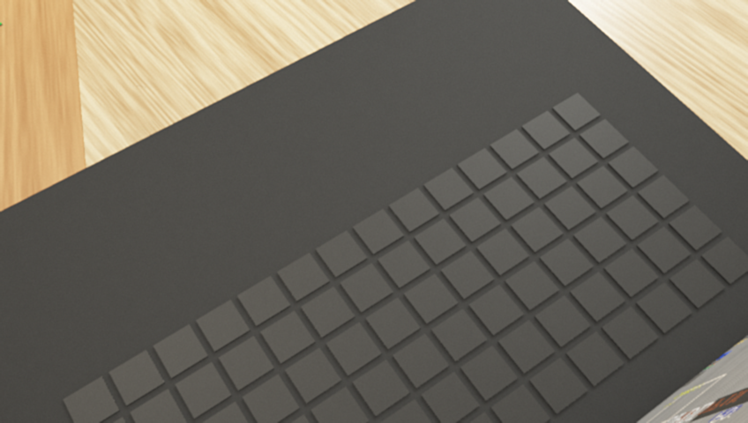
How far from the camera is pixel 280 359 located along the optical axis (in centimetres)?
29.5

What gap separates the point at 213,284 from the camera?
0.313m

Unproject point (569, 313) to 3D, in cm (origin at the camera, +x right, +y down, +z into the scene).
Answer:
(7.9, 4.1, 30.5)

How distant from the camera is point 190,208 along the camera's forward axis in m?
0.331

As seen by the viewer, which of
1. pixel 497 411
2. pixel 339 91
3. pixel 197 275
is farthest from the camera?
pixel 339 91

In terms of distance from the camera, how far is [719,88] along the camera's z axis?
1.251 ft

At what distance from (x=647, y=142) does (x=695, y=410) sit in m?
0.167

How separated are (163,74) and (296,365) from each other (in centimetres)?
17.8

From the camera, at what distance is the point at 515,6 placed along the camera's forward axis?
391 millimetres

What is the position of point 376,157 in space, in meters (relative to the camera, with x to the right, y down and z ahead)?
(0.001, -0.025, 0.344)

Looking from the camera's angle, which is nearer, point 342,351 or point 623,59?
point 342,351

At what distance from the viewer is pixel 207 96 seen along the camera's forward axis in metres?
0.379

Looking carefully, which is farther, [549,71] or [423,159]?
[549,71]

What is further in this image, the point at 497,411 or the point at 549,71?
the point at 549,71

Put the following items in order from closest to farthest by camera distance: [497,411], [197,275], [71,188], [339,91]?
[497,411] < [197,275] < [71,188] < [339,91]

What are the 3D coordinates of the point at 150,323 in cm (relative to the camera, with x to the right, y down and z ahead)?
(-9.0, 4.5, 30.4)

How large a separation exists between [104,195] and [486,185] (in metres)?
0.170

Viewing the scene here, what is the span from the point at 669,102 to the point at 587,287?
0.363 feet

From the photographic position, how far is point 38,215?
0.329 m

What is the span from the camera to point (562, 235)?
0.324m

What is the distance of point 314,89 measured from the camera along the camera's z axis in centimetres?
36.4

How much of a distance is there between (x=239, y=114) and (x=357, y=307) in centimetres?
11.4

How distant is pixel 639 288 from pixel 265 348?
15.5 centimetres
